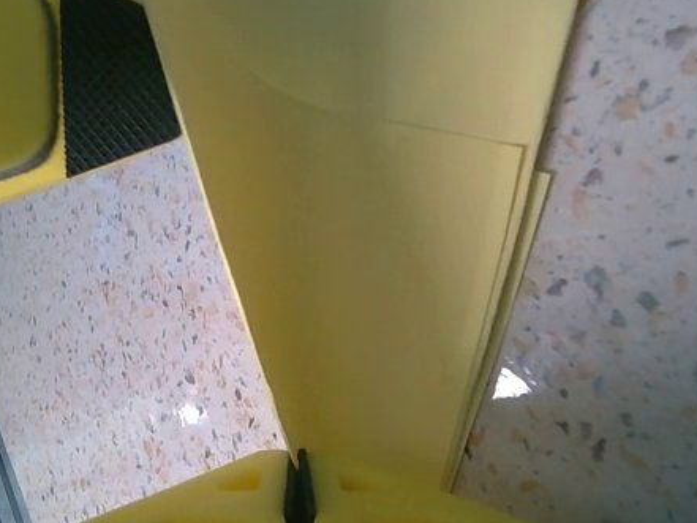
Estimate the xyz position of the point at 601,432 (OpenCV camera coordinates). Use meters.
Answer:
(0.029, 0.020, 0.076)

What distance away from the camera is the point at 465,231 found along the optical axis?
8.6 centimetres

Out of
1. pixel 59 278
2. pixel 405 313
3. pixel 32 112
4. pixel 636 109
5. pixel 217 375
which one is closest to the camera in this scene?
pixel 32 112

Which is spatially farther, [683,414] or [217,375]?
[217,375]

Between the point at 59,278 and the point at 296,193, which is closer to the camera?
the point at 296,193

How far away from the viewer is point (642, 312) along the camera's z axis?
0.072m

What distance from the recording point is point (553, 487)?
8.0 centimetres

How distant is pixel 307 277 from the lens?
10.2cm

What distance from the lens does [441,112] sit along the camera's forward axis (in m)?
0.087

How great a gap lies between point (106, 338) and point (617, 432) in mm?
151

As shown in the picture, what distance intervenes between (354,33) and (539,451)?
6.4 centimetres

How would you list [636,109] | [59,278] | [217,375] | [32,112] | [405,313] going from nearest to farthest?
[32,112]
[636,109]
[405,313]
[217,375]
[59,278]

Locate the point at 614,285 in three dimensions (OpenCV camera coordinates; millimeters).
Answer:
(30, 3, 74)

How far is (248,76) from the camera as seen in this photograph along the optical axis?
102 mm

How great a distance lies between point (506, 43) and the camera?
8.1 centimetres

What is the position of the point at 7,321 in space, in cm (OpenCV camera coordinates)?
(-15.5, 2.7, 26.7)

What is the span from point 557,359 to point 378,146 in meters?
0.039

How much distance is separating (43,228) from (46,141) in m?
0.193

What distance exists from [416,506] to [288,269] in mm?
44

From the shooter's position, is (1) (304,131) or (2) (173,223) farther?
(2) (173,223)

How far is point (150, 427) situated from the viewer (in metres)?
0.161

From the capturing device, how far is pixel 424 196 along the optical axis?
0.090 meters

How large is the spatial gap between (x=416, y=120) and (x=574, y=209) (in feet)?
0.084
